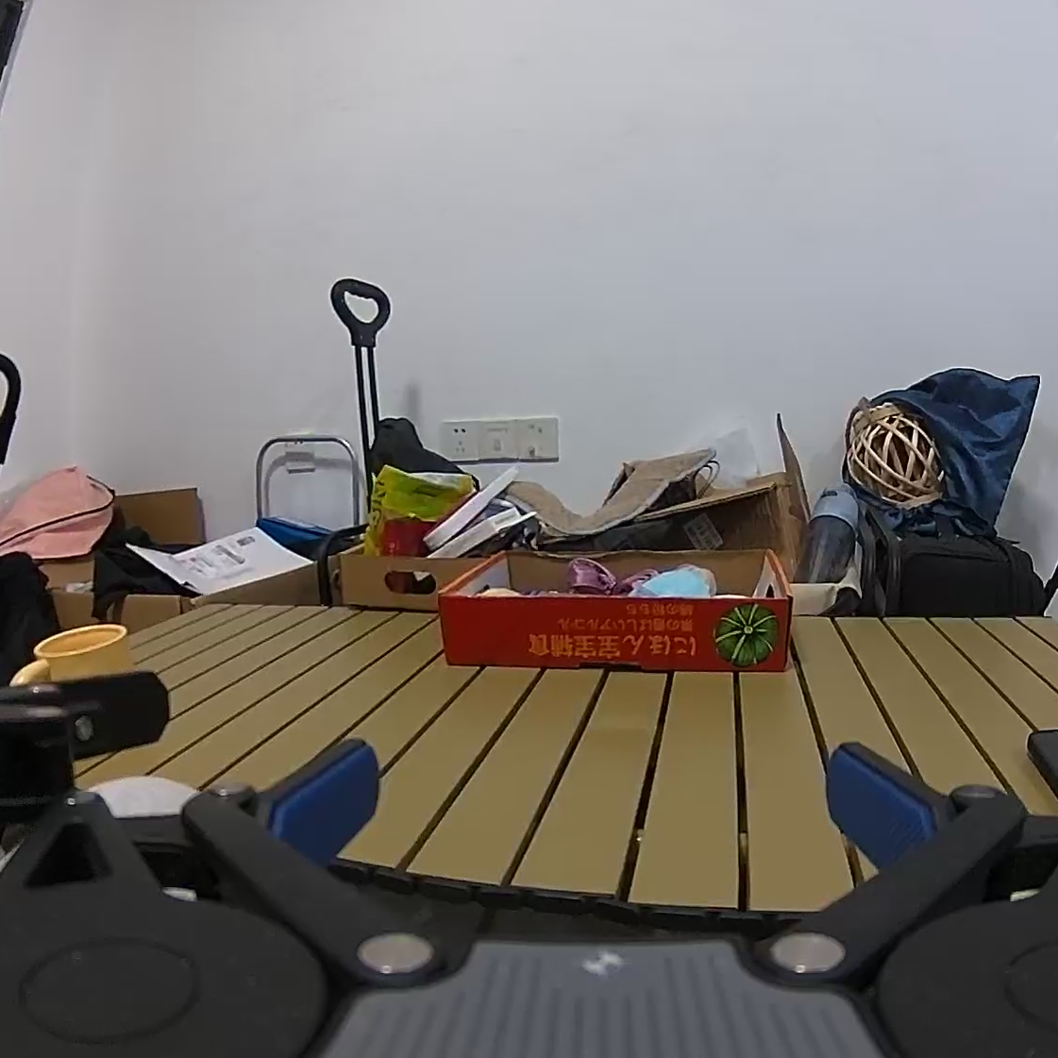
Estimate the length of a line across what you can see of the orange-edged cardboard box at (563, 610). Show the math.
Real span ≈ 31.3 cm
Edge pixels: (439, 610), (789, 610)
Span in pixels = 789 − 439 = 350 px
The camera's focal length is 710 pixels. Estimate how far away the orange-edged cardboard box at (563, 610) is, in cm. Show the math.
Depth = focal length × real span / span in pixels = 710 × 31.3 / 350 = 63.5 cm
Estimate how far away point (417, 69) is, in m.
1.25
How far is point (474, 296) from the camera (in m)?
1.35
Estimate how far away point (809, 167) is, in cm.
116.9
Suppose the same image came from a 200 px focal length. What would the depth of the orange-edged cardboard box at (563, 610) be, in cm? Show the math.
Depth = focal length × real span / span in pixels = 200 × 31.3 / 350 = 17.9 cm
